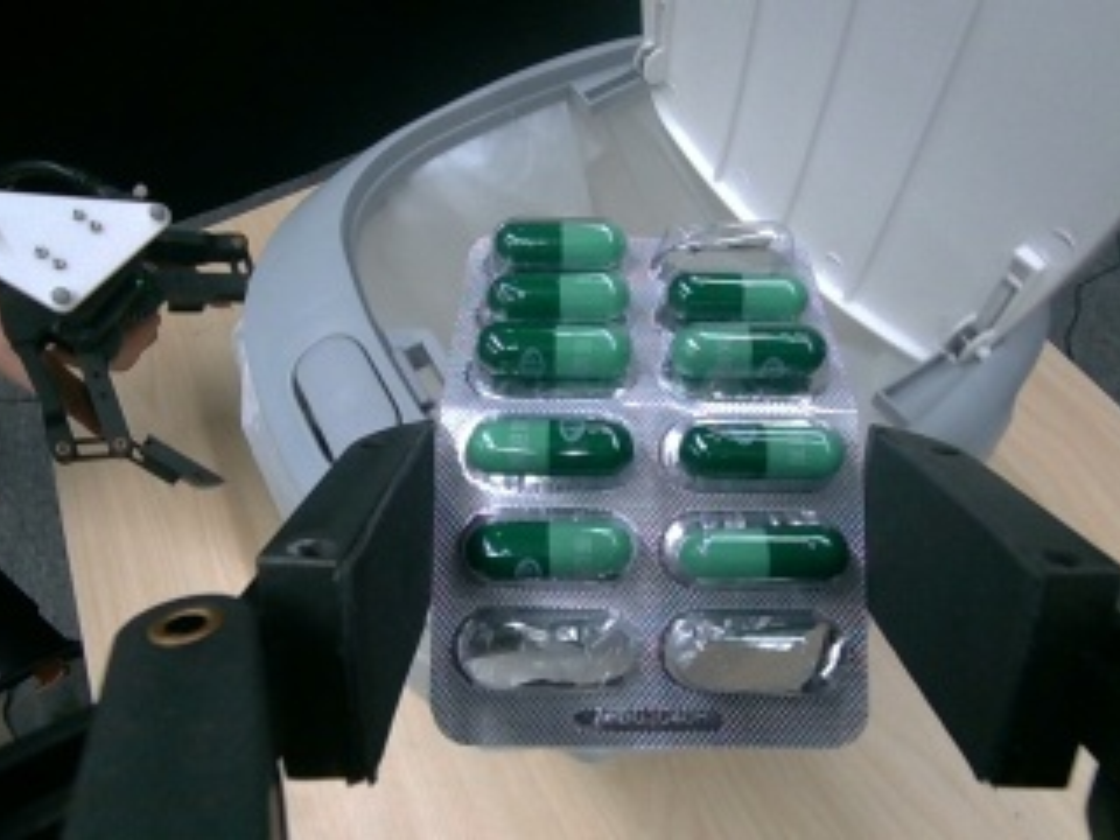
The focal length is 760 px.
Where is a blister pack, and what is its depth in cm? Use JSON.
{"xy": [649, 610], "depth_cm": 8.3}
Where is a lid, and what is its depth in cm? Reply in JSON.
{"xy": [953, 131], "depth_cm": 17.3}
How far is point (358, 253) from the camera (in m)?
0.23
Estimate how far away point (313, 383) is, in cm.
19.6
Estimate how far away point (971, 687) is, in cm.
7.2
